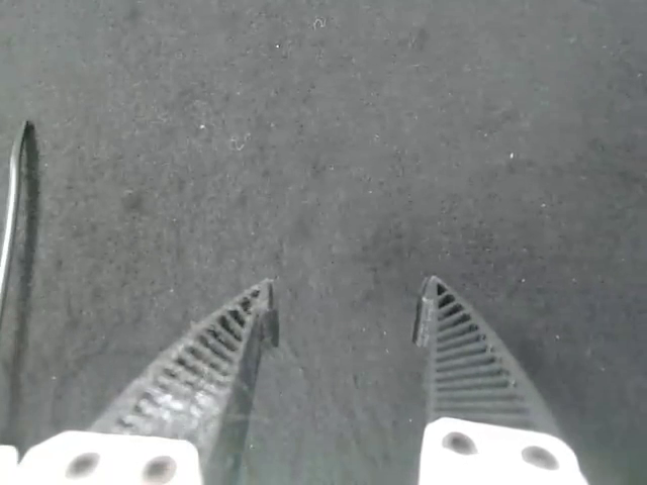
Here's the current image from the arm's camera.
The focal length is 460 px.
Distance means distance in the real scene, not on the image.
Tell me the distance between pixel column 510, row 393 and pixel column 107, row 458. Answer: 7.4 cm
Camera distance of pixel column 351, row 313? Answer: 16.6 cm
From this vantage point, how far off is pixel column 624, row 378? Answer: 14.5 cm
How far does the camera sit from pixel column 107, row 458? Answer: 7.5 cm
